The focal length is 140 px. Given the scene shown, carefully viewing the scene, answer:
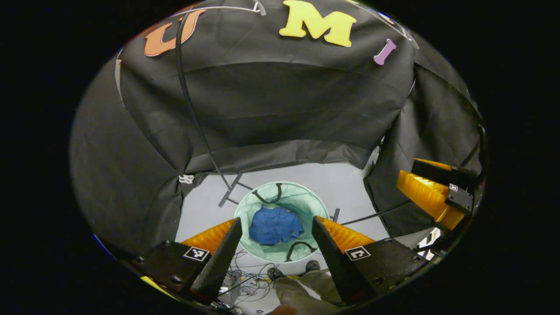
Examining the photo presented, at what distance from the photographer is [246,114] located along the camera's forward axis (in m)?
0.644

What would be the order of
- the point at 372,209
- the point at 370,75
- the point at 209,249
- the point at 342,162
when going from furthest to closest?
the point at 342,162, the point at 372,209, the point at 370,75, the point at 209,249

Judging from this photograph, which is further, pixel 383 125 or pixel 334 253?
pixel 383 125

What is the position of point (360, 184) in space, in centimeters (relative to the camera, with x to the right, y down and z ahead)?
(66.5, 22.1, 100.7)

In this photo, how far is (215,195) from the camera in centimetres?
87.9

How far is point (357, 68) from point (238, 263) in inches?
52.89

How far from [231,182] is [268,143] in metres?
0.424

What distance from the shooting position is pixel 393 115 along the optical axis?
0.614m

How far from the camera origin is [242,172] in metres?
1.013

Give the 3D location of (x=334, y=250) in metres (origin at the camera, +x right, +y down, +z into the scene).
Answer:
(0.040, 0.074, 0.076)

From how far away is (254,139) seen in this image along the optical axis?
795mm

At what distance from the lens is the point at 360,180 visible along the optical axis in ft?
3.379

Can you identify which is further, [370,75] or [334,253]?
[370,75]

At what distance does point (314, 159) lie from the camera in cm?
104.7

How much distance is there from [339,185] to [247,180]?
2.286 ft

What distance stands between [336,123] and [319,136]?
0.154m

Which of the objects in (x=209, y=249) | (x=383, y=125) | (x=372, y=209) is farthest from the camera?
(x=372, y=209)

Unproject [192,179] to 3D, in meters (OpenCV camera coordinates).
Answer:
(-0.633, 0.147, 0.863)

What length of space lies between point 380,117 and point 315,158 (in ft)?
1.919

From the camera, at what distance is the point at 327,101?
2.095 feet

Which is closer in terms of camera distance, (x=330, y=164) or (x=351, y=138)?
(x=351, y=138)

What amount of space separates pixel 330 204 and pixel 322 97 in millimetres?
778

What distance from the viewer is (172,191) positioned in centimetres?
76.2
